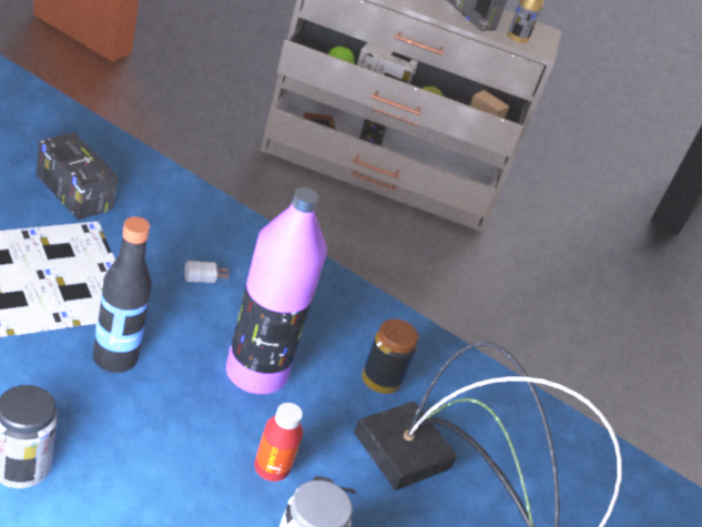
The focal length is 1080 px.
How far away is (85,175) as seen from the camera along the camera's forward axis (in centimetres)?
162.5

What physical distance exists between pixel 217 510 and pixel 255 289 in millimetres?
276

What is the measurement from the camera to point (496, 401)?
5.175 ft

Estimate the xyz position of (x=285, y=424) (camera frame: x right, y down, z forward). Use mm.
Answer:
(-79, 195, 1313)

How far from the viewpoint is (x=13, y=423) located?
1.199 m

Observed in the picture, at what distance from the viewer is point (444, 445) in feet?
4.731

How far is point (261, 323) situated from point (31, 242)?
414 mm

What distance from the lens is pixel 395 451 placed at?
4.637 ft

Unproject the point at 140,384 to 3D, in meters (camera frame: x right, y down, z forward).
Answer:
(-0.278, 0.160, 1.434)

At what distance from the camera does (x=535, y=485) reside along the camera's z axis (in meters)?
1.472

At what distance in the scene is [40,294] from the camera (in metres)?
1.512

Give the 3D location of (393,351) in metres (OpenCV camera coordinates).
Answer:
(0.058, 0.120, 1.474)

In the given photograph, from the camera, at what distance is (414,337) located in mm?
1486

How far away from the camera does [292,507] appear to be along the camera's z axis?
3.994ft
